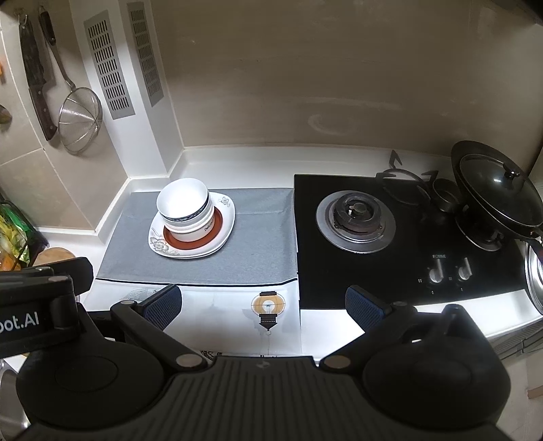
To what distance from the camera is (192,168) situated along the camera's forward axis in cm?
79.4

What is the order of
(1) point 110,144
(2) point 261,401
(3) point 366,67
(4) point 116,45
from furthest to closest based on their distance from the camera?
1. (1) point 110,144
2. (3) point 366,67
3. (4) point 116,45
4. (2) point 261,401

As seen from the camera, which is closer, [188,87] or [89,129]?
[89,129]

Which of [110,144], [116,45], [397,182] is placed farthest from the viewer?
[397,182]

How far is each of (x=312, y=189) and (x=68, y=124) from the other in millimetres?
645

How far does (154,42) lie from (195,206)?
1.574ft

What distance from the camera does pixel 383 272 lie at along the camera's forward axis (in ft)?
1.640

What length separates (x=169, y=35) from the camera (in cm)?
49.7

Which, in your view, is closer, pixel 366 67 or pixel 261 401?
pixel 261 401

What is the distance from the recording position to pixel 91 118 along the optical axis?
17.43 inches

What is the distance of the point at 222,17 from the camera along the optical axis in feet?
1.516

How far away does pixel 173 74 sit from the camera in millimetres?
590

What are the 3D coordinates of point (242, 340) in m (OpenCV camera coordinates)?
(-0.038, 0.210, 0.431)

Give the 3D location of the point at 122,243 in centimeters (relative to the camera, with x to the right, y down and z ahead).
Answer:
(-37.4, 4.4, 59.4)

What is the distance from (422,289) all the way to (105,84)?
2.958 ft

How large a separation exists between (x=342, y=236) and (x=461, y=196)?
16.83 inches

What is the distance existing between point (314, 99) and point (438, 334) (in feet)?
2.286

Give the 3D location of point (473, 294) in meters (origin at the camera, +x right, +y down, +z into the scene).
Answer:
(0.499, 0.161, 0.422)

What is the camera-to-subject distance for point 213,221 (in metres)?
0.585

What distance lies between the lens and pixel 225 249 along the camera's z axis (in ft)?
1.864

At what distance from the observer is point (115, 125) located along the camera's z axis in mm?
568

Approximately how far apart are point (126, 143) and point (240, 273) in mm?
490

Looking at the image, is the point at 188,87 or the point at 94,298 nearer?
the point at 94,298
